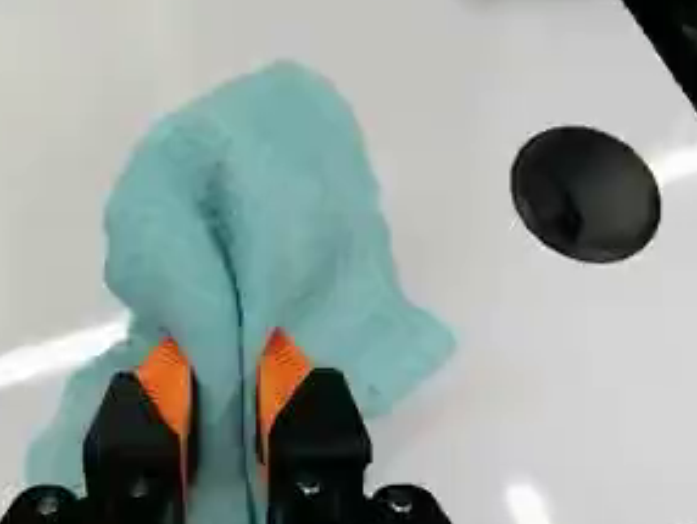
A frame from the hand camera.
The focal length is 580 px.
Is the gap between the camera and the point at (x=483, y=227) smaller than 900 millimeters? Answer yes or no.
yes

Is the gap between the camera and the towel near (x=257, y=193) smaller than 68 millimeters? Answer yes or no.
no

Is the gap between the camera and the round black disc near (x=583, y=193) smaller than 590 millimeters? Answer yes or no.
yes

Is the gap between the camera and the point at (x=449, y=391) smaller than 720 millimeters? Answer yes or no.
yes

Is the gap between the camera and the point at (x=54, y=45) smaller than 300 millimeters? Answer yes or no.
no

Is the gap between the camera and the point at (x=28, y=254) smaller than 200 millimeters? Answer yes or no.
no

